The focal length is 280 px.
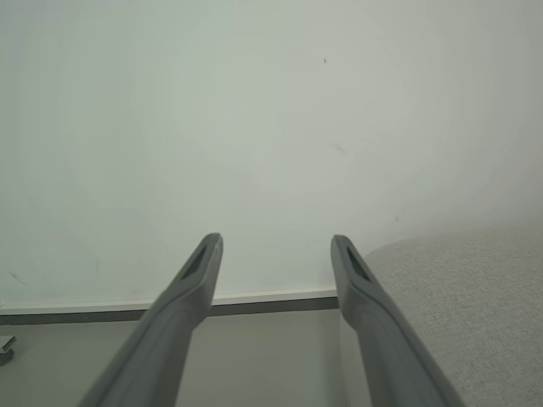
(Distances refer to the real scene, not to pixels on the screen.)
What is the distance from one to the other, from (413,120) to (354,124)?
11.5 centimetres

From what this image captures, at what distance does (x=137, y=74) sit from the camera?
55.4 cm

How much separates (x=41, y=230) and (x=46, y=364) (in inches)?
13.70

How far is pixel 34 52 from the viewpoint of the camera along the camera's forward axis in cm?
55.0

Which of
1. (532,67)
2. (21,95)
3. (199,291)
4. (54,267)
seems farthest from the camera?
(54,267)

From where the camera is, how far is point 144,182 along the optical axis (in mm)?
635

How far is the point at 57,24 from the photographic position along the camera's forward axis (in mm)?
530

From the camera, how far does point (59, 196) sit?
0.661 m

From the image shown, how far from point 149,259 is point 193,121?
373mm

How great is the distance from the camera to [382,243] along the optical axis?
654mm

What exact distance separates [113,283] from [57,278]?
0.533ft

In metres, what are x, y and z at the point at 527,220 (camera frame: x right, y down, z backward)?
(0.599, 0.037, -0.605)

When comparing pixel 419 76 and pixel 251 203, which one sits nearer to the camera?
pixel 419 76

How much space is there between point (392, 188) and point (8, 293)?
1105 millimetres

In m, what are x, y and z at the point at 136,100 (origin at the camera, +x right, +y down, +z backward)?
(-0.272, -0.205, -0.572)

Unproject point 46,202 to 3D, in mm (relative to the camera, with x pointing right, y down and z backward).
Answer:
(-544, -3, -668)

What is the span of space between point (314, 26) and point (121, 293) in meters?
0.796

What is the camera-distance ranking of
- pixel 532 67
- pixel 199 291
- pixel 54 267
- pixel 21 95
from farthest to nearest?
1. pixel 54 267
2. pixel 21 95
3. pixel 532 67
4. pixel 199 291

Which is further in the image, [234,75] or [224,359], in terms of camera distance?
[224,359]

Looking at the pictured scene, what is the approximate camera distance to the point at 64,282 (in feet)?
2.493

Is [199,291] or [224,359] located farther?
[224,359]

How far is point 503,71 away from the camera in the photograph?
503mm

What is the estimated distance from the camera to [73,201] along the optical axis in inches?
26.11
